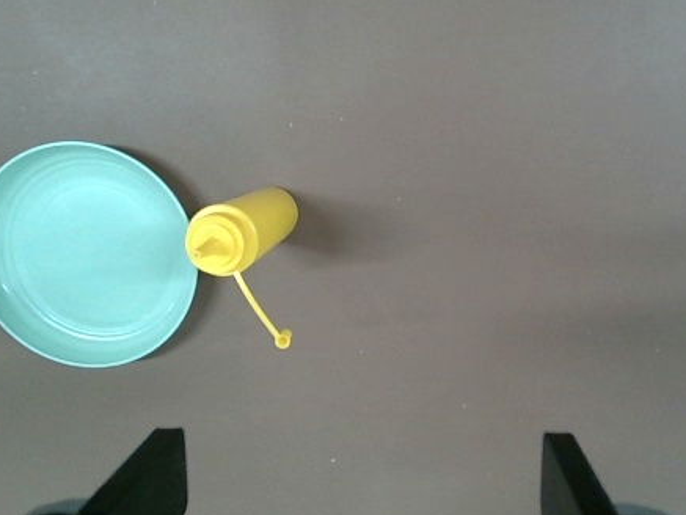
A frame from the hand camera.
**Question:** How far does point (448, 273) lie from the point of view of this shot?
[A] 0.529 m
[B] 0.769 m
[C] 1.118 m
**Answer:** A

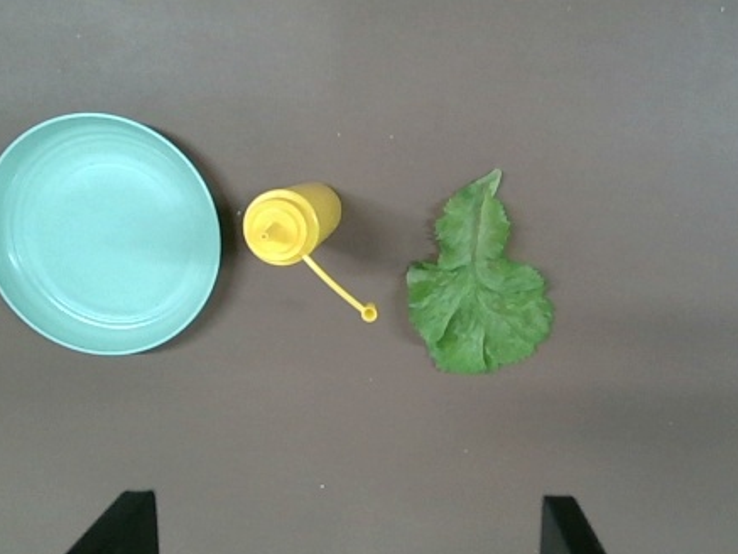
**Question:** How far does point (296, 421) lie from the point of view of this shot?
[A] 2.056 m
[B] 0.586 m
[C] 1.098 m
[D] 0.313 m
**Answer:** B

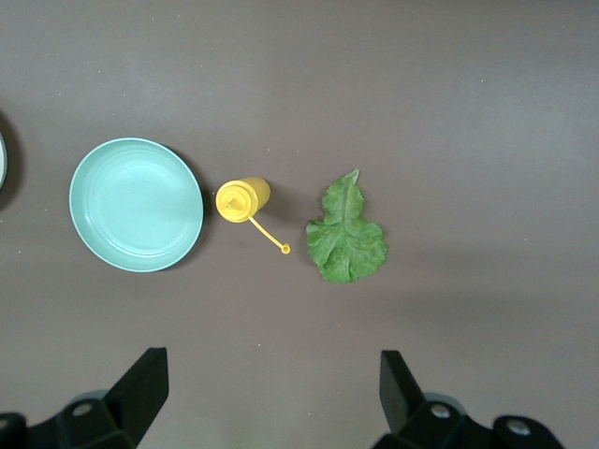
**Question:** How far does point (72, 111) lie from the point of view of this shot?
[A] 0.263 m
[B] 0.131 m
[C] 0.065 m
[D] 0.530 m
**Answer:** D

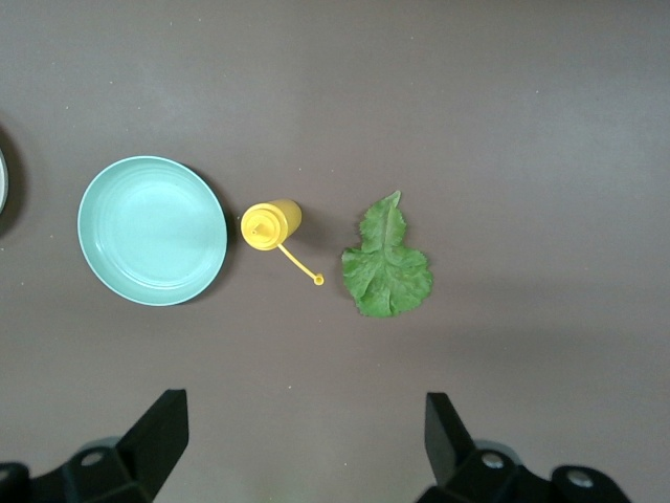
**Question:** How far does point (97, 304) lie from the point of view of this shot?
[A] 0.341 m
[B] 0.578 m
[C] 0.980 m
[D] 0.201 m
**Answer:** B

